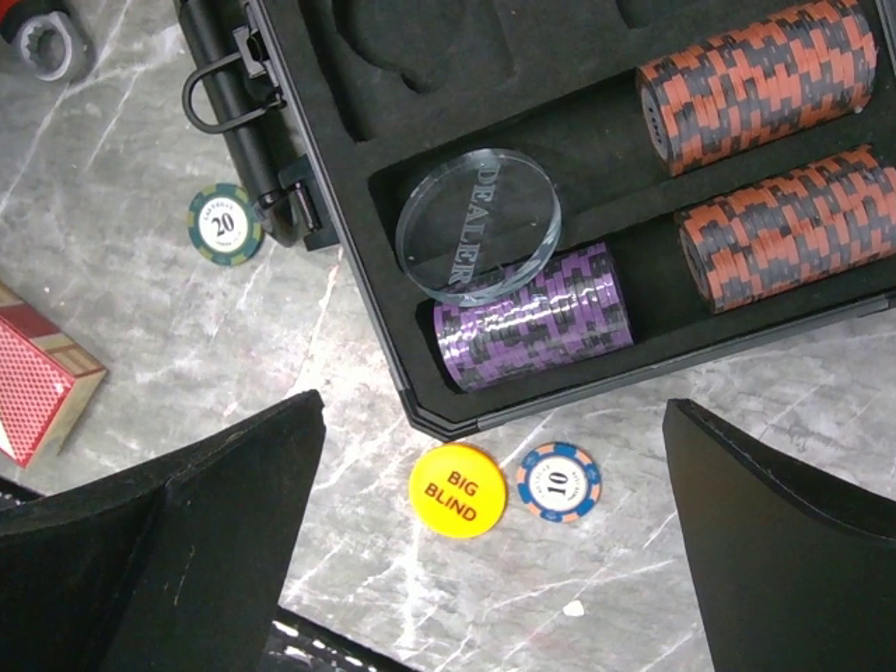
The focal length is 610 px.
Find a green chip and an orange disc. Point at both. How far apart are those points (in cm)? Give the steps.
Green chip: at (226, 223), depth ≈ 29.6 cm
Orange disc: at (457, 490), depth ≈ 30.0 cm
Offset across the image ≈ 17.4 cm
Depth offset = 30.0 - 29.6 = 0.4 cm
Straight-line distance = √(offset across the image² + depth offset²) = √(17.4² + 0.4²) = 17.4 cm
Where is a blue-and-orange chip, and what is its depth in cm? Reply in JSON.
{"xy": [559, 483], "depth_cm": 29.3}
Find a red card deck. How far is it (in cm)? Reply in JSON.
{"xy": [0, 364], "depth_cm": 30.9}
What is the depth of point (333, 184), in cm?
23.2
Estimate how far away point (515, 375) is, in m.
0.23
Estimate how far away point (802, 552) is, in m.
0.08
